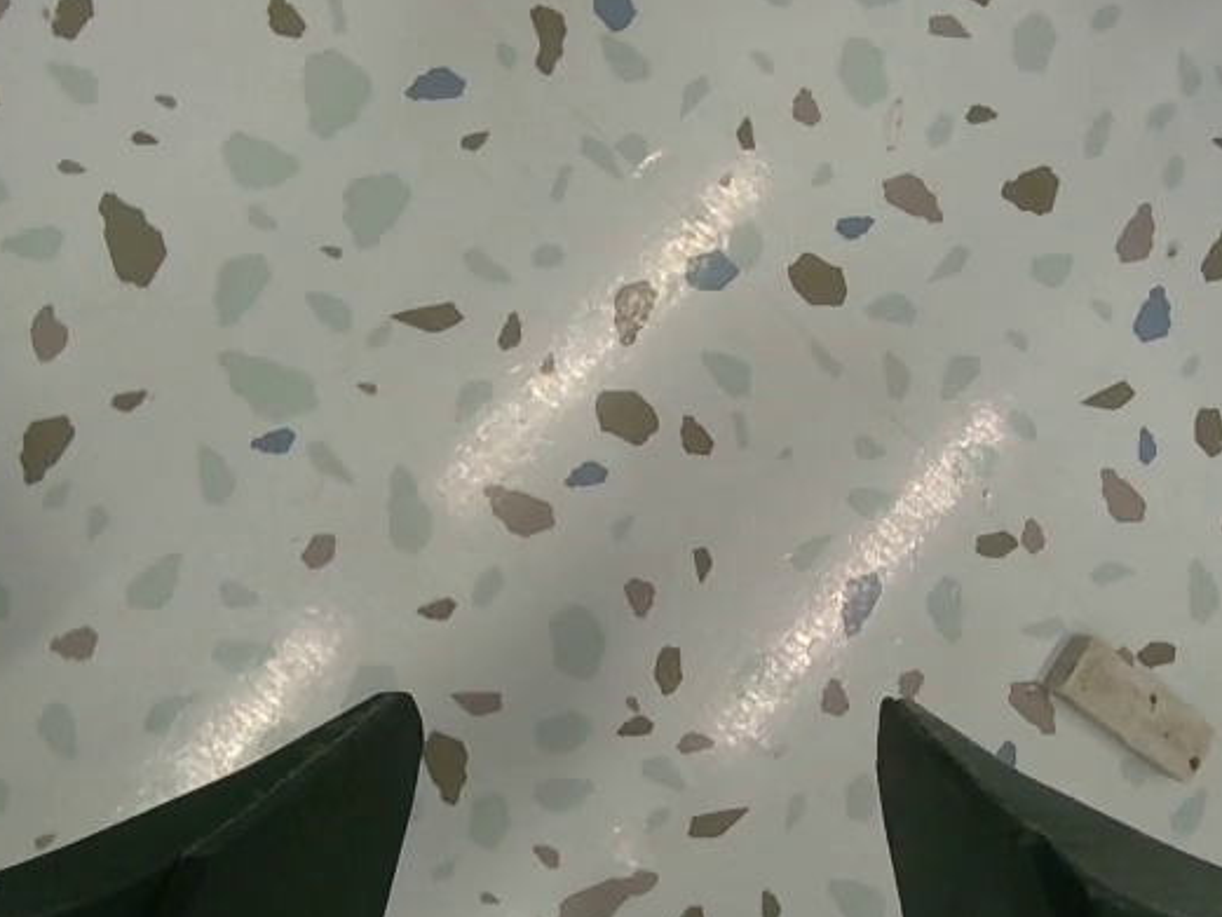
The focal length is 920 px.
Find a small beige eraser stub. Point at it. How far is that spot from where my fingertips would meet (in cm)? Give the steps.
Where the fingertips would meet: pixel (644, 712), depth ≈ 14.8 cm
Small beige eraser stub: pixel (1129, 702), depth ≈ 28.0 cm
Ahead = object depth - fingertip depth = 28.0 - 14.8 = 13.2 cm
Right of the fingertips ≈ 14.2 cm
Down from the fingertips ≈ 1.9 cm
Distance = √(ahead² + right² + down²) = √(13.2² + 14.2² + 1.9²) = 19.5 cm
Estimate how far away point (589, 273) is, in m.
0.262
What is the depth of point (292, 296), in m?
0.248
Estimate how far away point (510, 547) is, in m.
0.259
